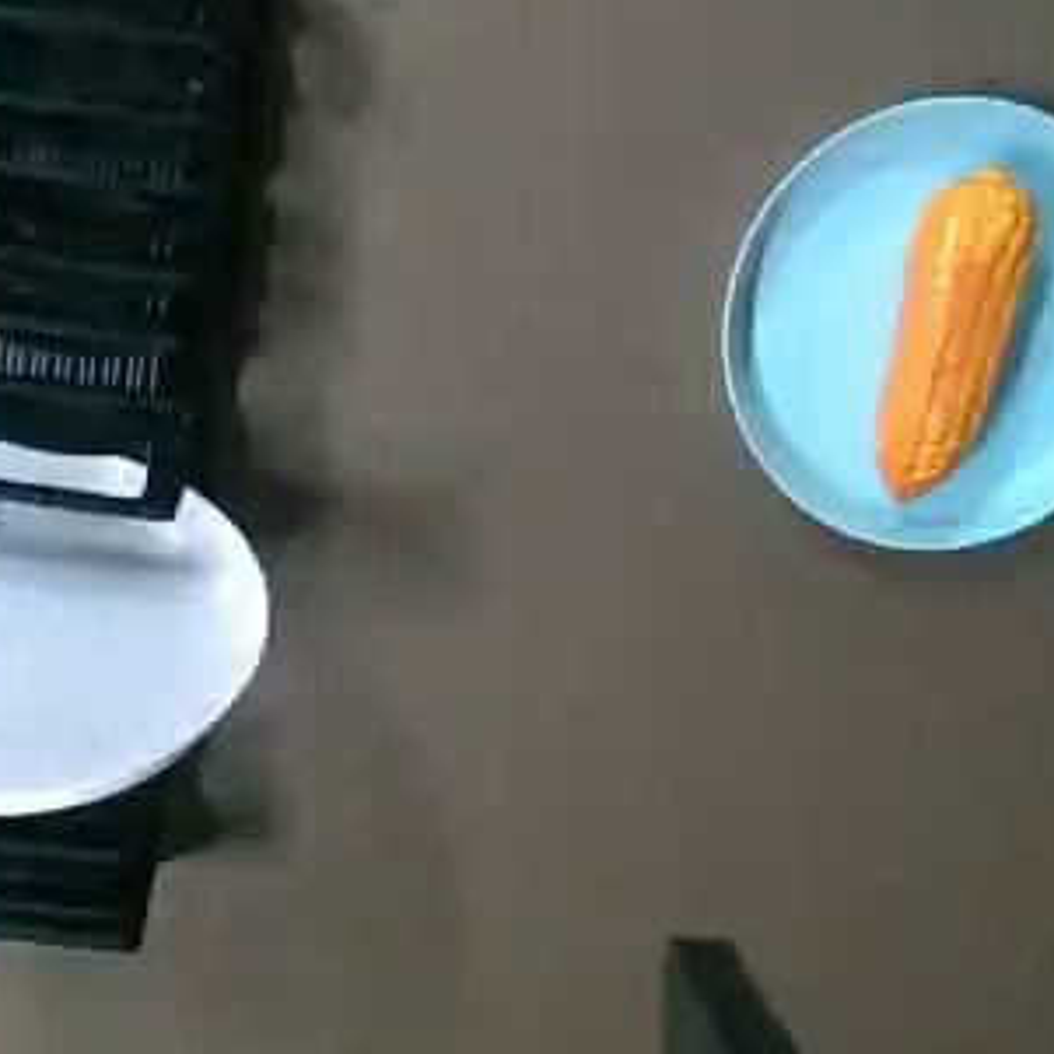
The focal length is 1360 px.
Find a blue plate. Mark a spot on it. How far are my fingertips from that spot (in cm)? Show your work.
Where the fingertips would meet: pixel (273, 950), depth ≈ 15.6 cm
Blue plate: pixel (814, 295), depth ≈ 56.5 cm
Forward = object depth - fingertip depth = 56.5 - 15.6 = 40.9 cm
Right of the fingertips ≈ 20.3 cm
Down from the fingertips ≈ -12.9 cm
Straight-line distance = √(forward² + right² + down²) = √(40.9² + 20.3² + (-12.9)²) = 47.4 cm
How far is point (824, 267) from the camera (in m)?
0.563
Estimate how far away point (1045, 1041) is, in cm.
63.4
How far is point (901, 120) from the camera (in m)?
0.548
